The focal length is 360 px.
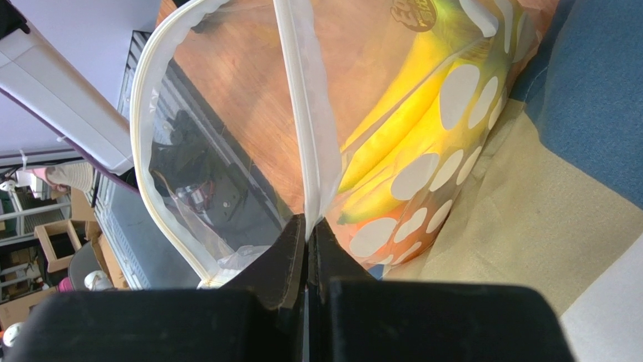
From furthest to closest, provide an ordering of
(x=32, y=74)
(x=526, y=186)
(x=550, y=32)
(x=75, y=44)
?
(x=75, y=44) > (x=32, y=74) > (x=550, y=32) > (x=526, y=186)

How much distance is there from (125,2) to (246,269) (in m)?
0.70

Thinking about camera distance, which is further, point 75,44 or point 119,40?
point 119,40

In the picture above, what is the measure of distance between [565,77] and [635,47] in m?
0.03

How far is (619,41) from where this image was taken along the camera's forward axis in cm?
15.1

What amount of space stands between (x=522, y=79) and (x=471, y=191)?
79mm

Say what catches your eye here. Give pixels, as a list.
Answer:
- zipper [302,106]

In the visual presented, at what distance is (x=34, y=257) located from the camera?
3.70m

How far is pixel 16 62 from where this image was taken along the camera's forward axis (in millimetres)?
291

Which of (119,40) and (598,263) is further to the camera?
(119,40)

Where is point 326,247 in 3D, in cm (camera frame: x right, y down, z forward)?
(0.1, 1.9, 10.3)

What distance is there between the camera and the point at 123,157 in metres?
0.42

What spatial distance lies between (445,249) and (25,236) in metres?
4.57

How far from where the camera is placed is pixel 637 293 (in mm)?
141

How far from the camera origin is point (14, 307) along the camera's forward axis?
9.750 ft

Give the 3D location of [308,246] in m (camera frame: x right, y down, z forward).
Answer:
(-0.004, 0.020, 0.108)

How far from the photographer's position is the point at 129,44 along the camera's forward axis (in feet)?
2.21

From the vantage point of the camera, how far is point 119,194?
842 millimetres
